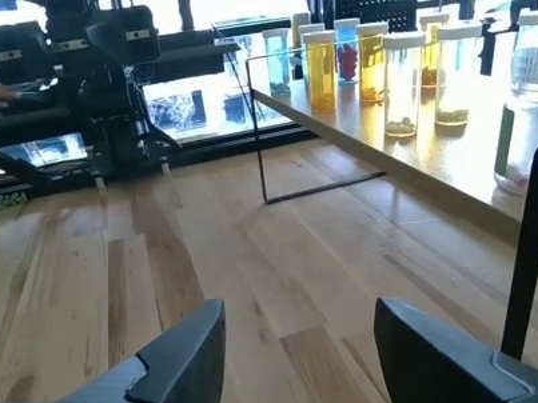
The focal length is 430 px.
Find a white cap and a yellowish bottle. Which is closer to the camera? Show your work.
White cap: at (466, 28), depth ≈ 26.5 cm
Yellowish bottle: at (318, 40), depth ≈ 33.7 cm
Depths: 26.5 < 33.7
Answer: white cap
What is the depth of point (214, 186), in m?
0.640
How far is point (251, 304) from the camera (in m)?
0.383
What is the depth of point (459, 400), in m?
0.069
